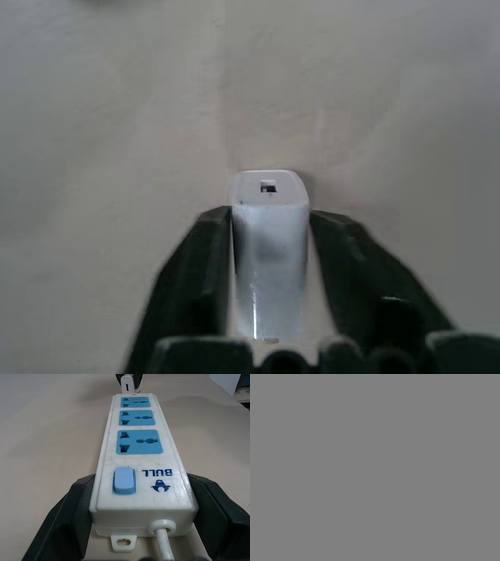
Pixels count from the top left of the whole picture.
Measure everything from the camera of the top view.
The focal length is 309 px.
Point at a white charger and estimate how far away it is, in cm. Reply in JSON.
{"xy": [268, 234], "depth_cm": 8.8}
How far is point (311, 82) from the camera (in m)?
0.110
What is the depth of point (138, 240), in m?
0.130
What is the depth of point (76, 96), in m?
0.111
